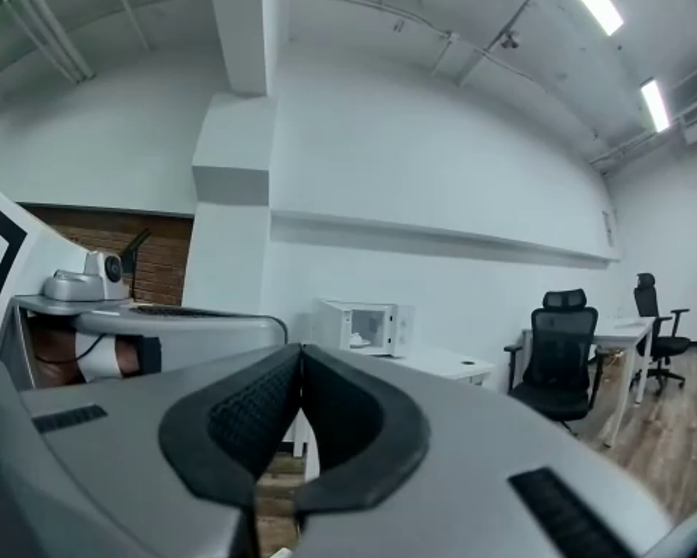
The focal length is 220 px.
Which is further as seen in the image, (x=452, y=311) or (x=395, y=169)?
(x=452, y=311)

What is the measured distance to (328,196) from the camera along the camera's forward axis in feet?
3.912

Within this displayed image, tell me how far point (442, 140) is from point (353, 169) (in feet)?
2.725

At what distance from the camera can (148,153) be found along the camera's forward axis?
0.890 metres

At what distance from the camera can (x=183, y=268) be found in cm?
110.0

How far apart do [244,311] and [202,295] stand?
0.774ft

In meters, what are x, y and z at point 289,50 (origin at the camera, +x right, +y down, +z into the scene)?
(-0.401, -1.842, 1.152)

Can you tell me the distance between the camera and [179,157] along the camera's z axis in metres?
0.957

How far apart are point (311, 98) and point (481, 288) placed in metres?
1.901

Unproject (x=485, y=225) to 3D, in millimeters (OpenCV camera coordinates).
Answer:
(1025, -354, 1506)

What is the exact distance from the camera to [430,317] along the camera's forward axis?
1.523 metres

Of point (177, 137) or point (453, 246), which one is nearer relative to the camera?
point (177, 137)

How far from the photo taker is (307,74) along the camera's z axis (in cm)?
118.3

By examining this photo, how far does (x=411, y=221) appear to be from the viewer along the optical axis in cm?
132.9

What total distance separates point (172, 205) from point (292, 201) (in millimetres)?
728

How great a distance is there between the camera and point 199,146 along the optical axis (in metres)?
0.822

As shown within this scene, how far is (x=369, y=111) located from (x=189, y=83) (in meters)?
1.387

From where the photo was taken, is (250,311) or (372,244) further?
(372,244)

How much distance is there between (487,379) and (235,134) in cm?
171.5

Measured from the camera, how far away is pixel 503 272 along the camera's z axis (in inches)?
68.91

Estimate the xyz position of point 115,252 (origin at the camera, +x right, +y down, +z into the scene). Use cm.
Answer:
(-151.5, -10.9, 95.2)
